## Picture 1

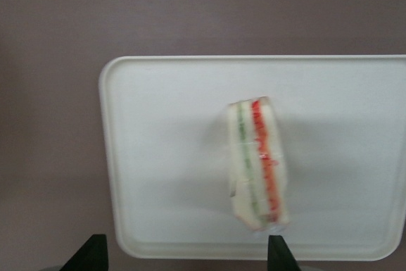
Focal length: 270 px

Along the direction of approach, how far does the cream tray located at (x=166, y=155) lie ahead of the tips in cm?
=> 18.8
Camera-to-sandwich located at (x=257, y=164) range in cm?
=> 25.7
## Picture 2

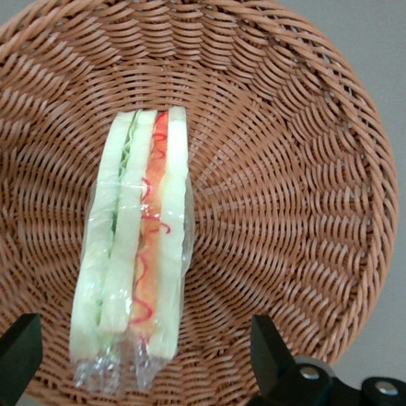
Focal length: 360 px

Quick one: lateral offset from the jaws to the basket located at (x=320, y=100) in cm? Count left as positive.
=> -10.3
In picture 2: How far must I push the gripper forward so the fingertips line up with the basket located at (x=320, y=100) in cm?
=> 7.5
